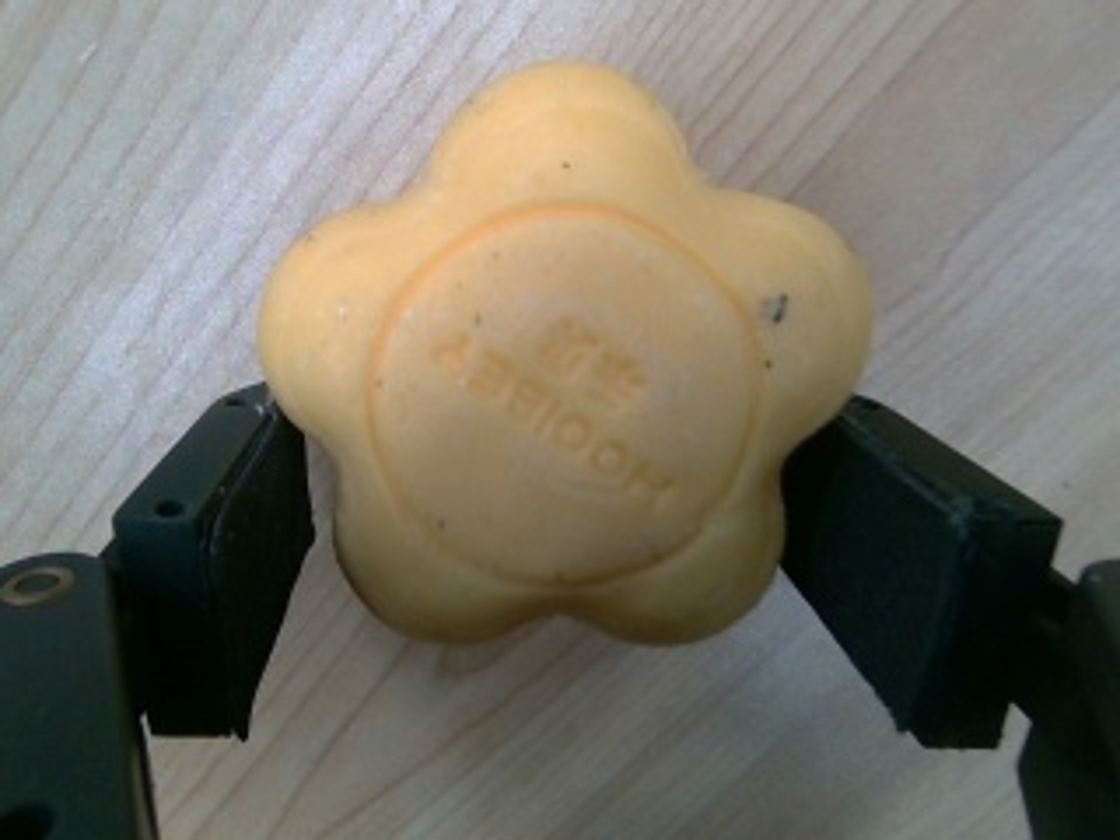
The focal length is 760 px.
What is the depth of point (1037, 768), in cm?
6.5
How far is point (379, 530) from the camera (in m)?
0.071
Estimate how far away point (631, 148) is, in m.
0.064
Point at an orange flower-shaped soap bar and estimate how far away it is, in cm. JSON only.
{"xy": [565, 351], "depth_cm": 6.4}
